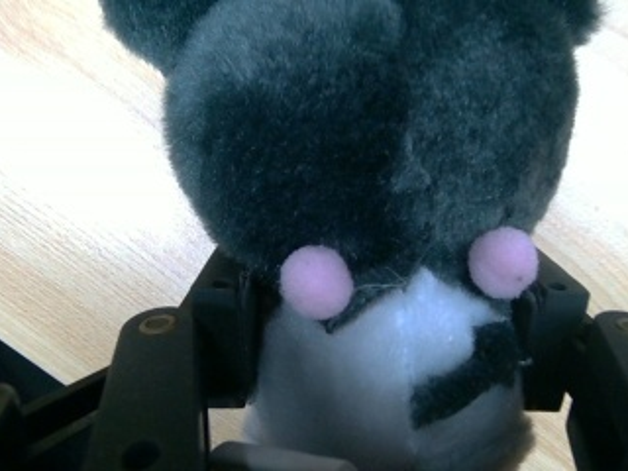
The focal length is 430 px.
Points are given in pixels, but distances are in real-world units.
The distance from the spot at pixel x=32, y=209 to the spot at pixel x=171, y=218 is 2.1 inches.
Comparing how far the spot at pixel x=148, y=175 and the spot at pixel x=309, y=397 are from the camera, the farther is the spot at pixel x=148, y=175.
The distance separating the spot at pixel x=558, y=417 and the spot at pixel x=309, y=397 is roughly 5.2 inches.
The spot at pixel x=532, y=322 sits 2.9 inches from the camera.
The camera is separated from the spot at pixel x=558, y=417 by 6.2 inches.
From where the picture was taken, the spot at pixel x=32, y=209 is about 6.3 inches away.
